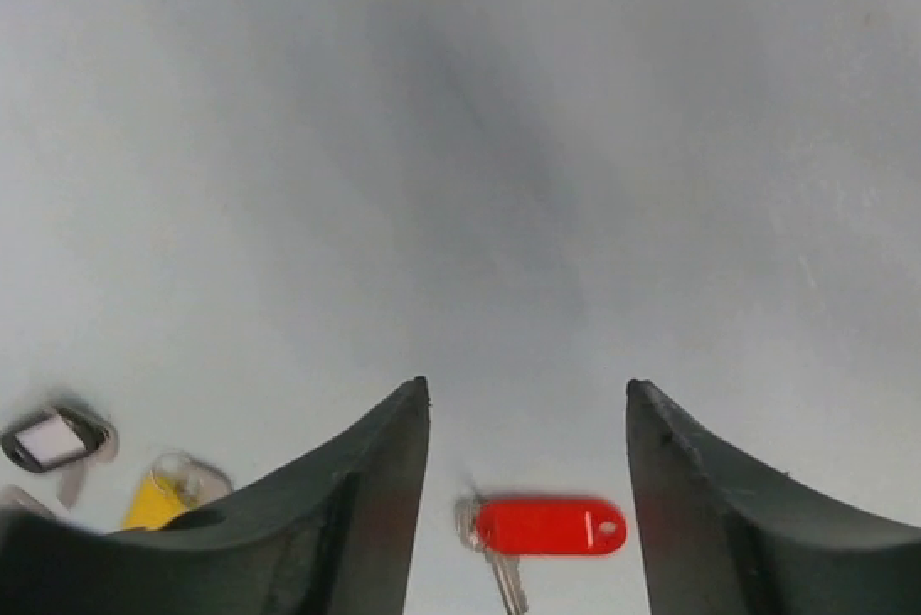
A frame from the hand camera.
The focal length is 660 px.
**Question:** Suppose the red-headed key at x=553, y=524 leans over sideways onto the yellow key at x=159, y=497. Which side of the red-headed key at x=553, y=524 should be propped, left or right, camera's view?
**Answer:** left

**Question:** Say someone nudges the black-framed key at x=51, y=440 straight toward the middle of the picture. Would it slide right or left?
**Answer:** right

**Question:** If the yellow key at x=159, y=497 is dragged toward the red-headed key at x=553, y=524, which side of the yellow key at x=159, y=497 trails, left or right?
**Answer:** left

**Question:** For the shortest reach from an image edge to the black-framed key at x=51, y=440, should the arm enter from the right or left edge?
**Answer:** left

